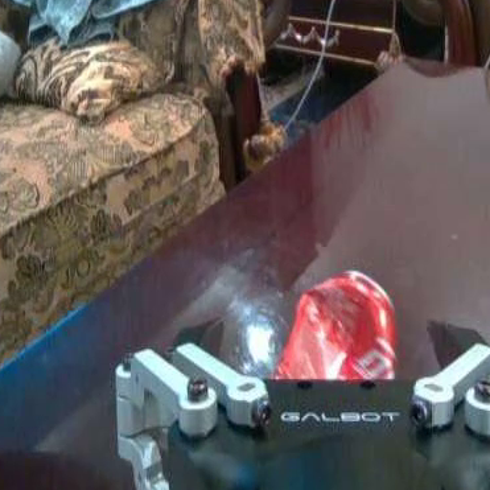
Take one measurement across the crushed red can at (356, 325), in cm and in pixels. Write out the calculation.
Real size ≈ 6.8 cm
Edge pixels: (292, 325), (395, 325)
Size in pixels = 395 − 292 = 103 px
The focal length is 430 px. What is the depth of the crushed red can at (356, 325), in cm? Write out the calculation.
Depth = focal length × real size / size in pixels = 430 × 6.8 / 103 = 28.4 cm
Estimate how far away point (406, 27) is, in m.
1.350
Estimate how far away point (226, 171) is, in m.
1.067
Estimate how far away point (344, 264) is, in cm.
41.5
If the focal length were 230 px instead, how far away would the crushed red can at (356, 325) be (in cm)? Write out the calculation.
Depth = focal length × real size / size in pixels = 230 × 6.8 / 103 = 15.2 cm
